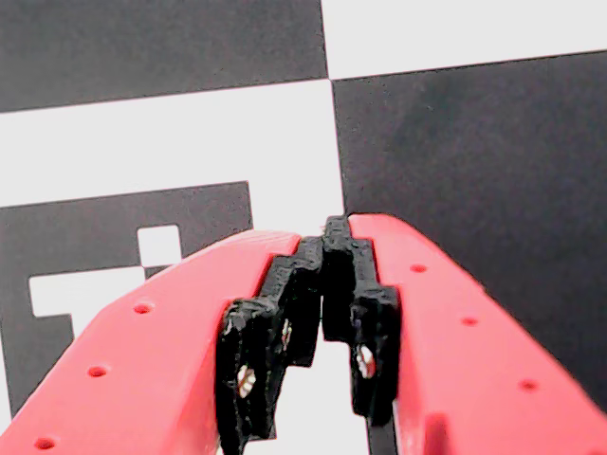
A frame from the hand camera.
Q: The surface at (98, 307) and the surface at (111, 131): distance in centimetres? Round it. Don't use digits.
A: Two centimetres
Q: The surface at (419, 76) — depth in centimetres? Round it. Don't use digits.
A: Eight centimetres
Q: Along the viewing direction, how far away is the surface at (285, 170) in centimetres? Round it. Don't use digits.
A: Eight centimetres
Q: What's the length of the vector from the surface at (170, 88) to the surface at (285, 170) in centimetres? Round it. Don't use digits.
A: Two centimetres
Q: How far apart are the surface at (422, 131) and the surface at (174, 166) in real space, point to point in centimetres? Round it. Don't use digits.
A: Three centimetres
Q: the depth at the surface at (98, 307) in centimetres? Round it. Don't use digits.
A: Eight centimetres
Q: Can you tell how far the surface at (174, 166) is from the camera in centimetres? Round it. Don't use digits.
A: Eight centimetres
